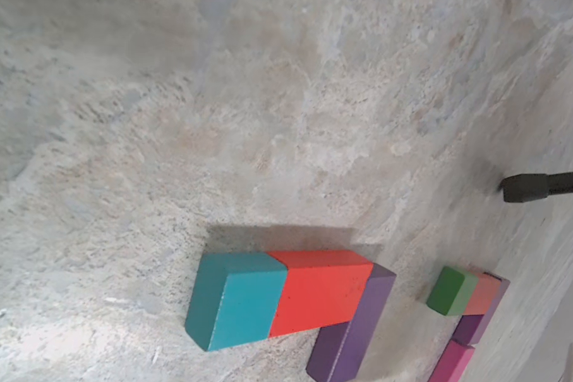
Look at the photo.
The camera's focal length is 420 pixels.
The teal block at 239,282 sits 141 millimeters from the camera.
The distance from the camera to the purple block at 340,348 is 207 millimeters.
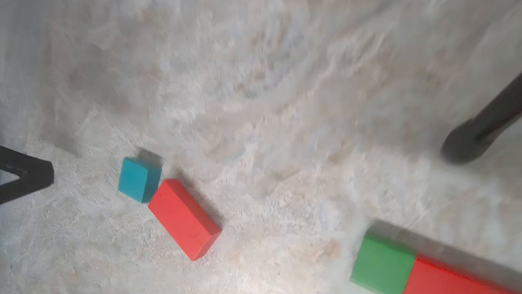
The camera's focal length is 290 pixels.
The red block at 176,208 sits 235 millimeters from the camera.
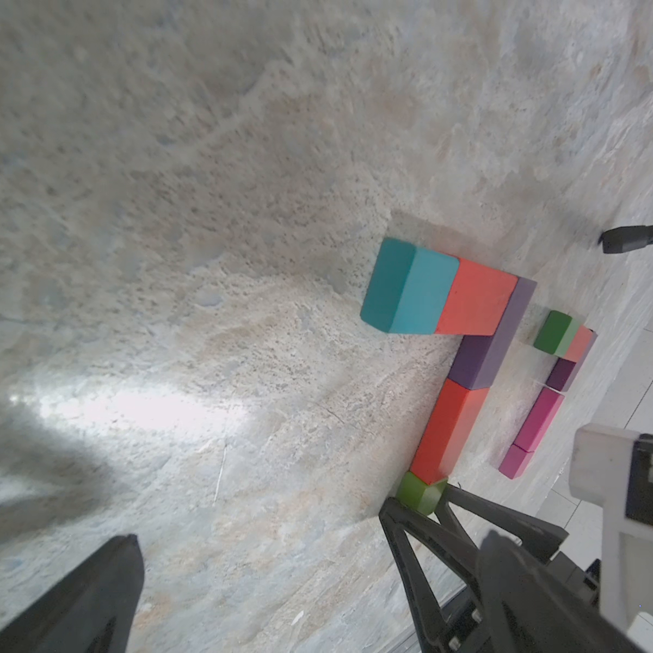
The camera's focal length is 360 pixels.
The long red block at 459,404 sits 199 millimeters from the camera.
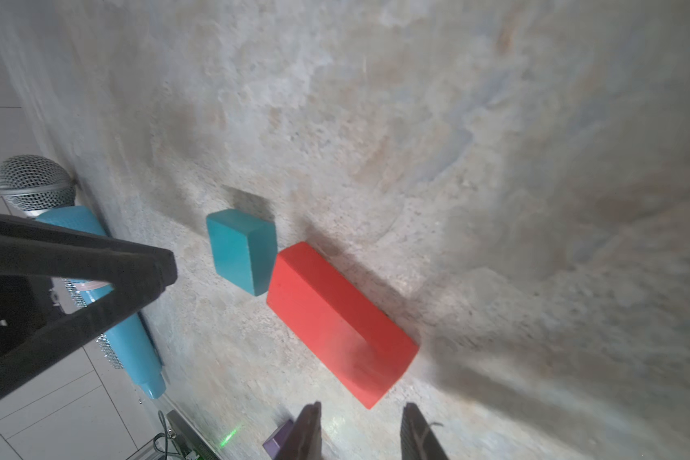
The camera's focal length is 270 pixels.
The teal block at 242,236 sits 113 millimeters from the camera.
